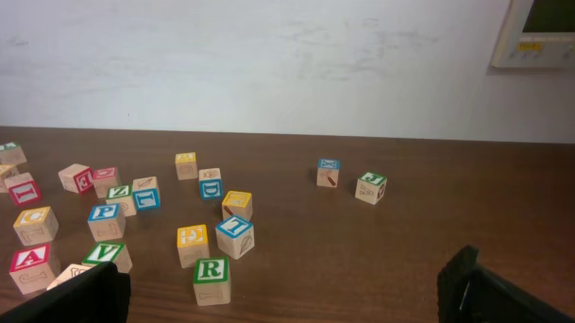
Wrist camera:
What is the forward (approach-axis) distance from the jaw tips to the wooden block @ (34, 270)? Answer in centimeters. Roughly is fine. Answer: 15 cm
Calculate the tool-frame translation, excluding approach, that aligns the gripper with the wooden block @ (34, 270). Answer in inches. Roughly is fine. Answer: 9 in left / 5 in down
